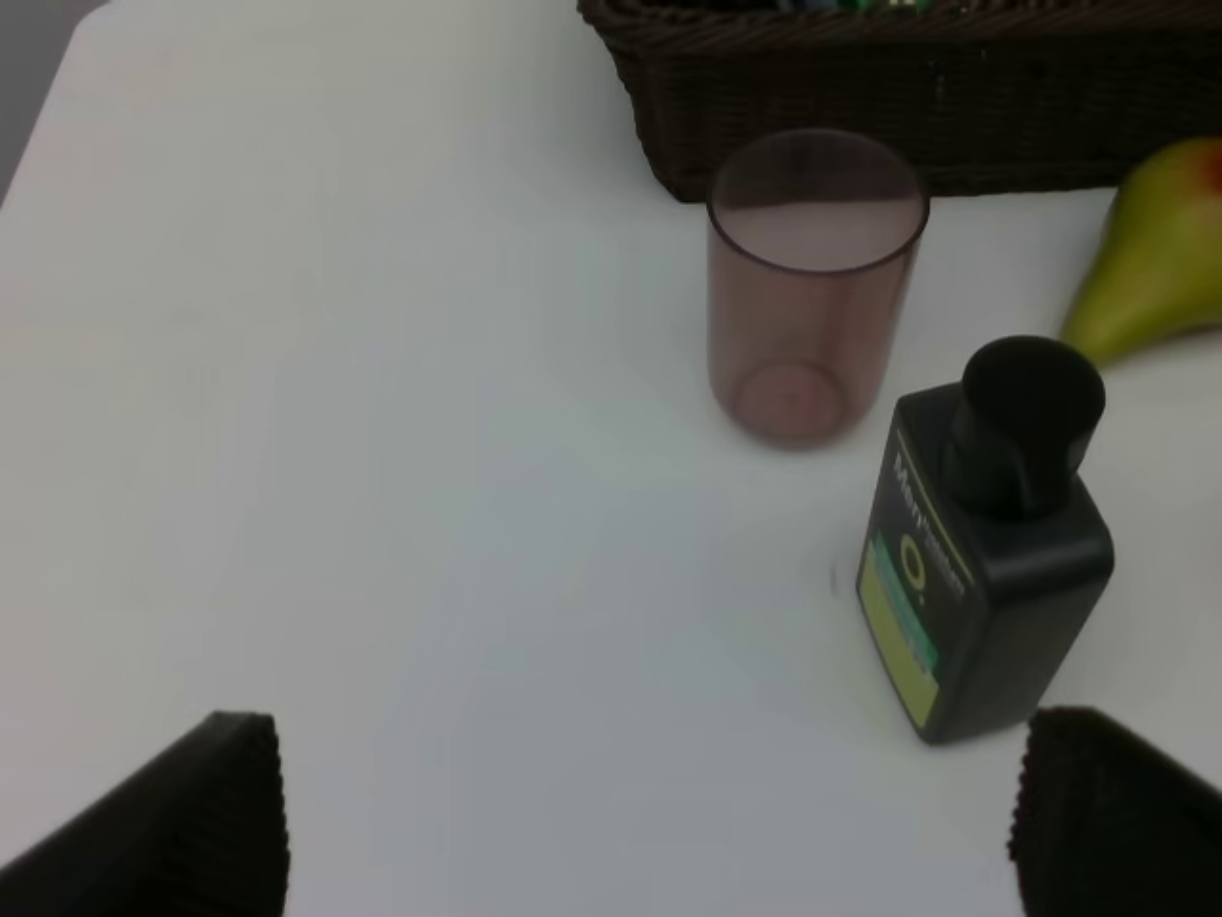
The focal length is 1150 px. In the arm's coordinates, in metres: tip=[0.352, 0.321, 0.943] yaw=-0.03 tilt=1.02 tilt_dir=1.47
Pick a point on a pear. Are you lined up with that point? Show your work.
Pear: pixel (1156, 258)
Where the gripper would land if lowered straight down: below the image
Gap right in the image ≈ 0.199 m
Gap up in the image ≈ 0.237 m
Image right, in the arm's axes = (cos(yaw), sin(yaw)) = (cos(-0.03), sin(-0.03)) = (1.000, -0.030)
Image up, in the arm's axes = (-sin(yaw), cos(yaw)) = (0.030, 1.000)
Move = gap right × image right + gap up × image up = 0.199 × (1.000, -0.030) + 0.237 × (0.030, 1.000) = (0.206, 0.231) m
Target = tip + move = (0.352, 0.321) + (0.206, 0.231) = (0.558, 0.552) m
Distance to move = √(0.206² + 0.231²) = 0.310 m
Lined up (within 0.02 m)? 0.310 ≥ 0.02, so no
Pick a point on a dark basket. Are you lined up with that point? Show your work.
Dark basket: pixel (917, 98)
Where the gripper would land if lowered straight down: below the image
Gap right in the image ≈ 0.125 m
Gap up in the image ≈ 0.307 m
Image right, in the arm's axes = (cos(yaw), sin(yaw)) = (cos(-0.03), sin(-0.03)) = (1.000, -0.030)
Image up, in the arm's axes = (-sin(yaw), cos(yaw)) = (0.030, 1.000)
Move = gap right × image right + gap up × image up = 0.125 × (1.000, -0.030) + 0.307 × (0.030, 1.000) = (0.134, 0.303) m
Target = tip + move = (0.352, 0.321) + (0.134, 0.303) = (0.486, 0.624) m
Distance to move = √(0.134² + 0.303²) = 0.331 m
Lined up (within 0.02 m)? 0.331 ≥ 0.02, so no
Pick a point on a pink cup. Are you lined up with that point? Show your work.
Pink cup: pixel (812, 287)
Where the gripper would land if lowered straight down: below the image
Gap right in the image ≈ 0.067 m
Gap up in the image ≈ 0.188 m
Image right, in the arm's axes = (cos(yaw), sin(yaw)) = (cos(-0.03), sin(-0.03)) = (1.000, -0.030)
Image up, in the arm's axes = (-sin(yaw), cos(yaw)) = (0.030, 1.000)
Move = gap right × image right + gap up × image up = 0.067 × (1.000, -0.030) + 0.188 × (0.030, 1.000) = (0.073, 0.186) m
Target = tip + move = (0.352, 0.321) + (0.073, 0.186) = (0.425, 0.507) m
Distance to move = √(0.073² + 0.186²) = 0.200 m
Lined up (within 0.02 m)? 0.200 ≥ 0.02, so no
